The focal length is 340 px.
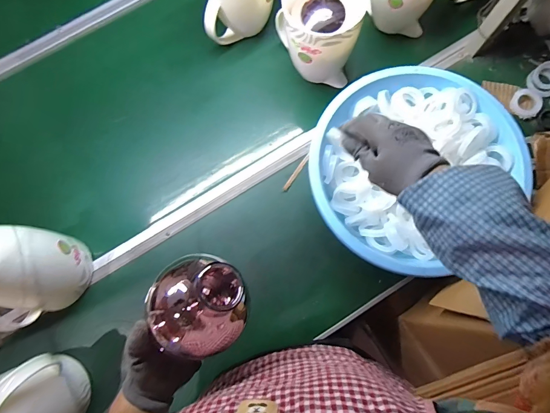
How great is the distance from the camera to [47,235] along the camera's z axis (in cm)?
62.6

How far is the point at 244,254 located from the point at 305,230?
13.4 centimetres

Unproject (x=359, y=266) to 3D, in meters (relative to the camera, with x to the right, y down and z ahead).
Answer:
(0.172, 0.122, 0.690)

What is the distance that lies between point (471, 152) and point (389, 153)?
32.9 centimetres

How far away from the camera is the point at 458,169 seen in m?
0.348

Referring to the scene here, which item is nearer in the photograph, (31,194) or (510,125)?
(510,125)

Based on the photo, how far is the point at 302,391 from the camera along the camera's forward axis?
33.3 cm

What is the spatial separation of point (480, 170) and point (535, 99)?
575mm

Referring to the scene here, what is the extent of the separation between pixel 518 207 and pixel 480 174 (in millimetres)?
50

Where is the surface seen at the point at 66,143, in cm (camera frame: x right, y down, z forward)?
(-54.9, -16.7, 90.4)

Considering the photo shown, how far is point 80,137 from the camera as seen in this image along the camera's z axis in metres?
0.886

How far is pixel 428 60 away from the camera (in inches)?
31.23

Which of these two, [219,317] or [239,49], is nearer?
[219,317]

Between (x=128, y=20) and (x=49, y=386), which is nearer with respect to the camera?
(x=49, y=386)

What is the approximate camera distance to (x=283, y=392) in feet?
1.116

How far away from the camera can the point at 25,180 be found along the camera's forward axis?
0.929 meters

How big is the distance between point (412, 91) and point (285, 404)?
564 mm

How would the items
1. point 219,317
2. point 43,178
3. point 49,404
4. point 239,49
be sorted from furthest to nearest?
1. point 43,178
2. point 239,49
3. point 49,404
4. point 219,317

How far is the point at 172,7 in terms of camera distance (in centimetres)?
88.5

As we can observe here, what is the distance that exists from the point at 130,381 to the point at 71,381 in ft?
0.900

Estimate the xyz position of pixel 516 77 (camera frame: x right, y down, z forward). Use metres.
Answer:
(0.549, -0.292, 0.765)

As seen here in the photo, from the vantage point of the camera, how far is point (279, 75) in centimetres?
86.4

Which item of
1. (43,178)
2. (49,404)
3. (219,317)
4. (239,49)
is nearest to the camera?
(219,317)
